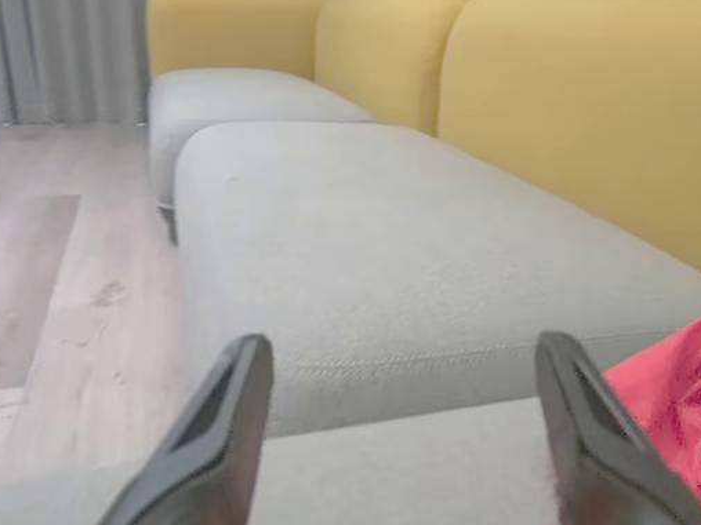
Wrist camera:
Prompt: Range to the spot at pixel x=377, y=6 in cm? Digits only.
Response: 201.4

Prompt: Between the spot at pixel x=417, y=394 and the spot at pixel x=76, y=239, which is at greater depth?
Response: spot at pixel x=76, y=239

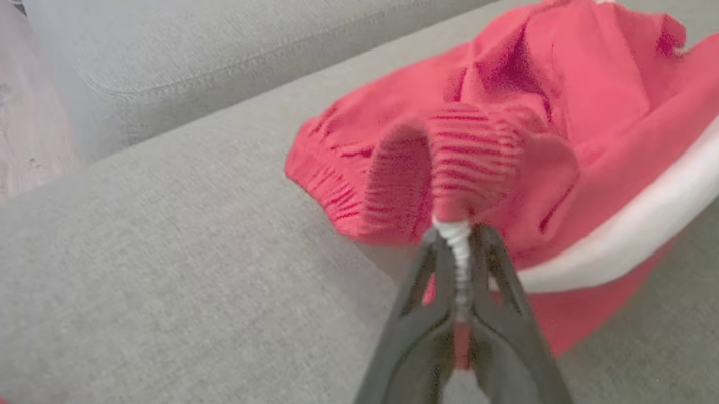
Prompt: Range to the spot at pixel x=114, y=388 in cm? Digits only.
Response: 19.7

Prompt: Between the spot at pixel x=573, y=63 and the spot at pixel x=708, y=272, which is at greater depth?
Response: spot at pixel x=573, y=63

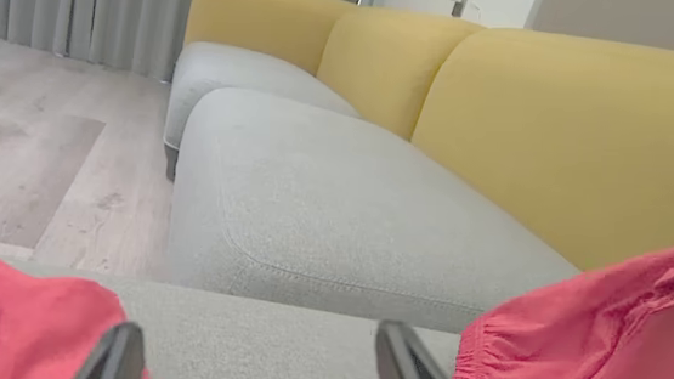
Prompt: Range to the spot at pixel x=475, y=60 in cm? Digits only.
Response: 154.4

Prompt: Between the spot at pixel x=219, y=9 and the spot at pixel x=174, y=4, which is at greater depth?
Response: spot at pixel x=174, y=4

